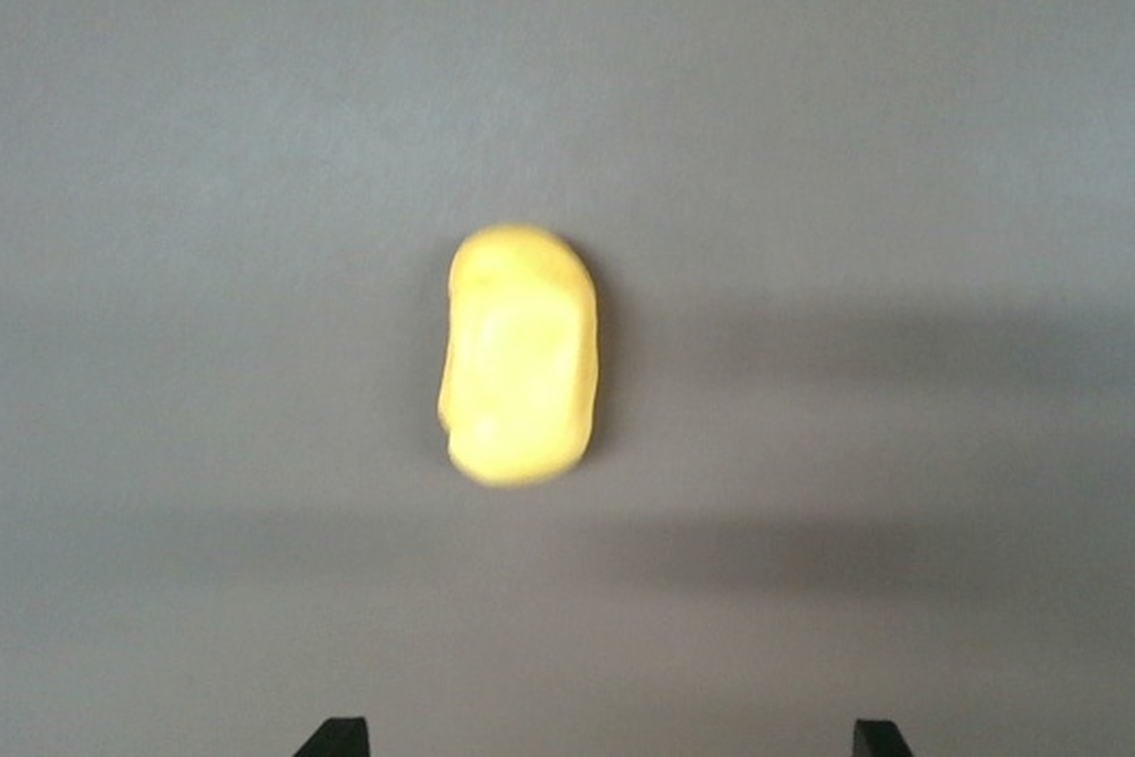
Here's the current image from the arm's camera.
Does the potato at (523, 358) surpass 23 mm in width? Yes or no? Yes.
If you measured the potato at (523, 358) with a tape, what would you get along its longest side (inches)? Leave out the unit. 3.6
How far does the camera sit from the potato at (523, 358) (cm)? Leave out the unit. 27.6
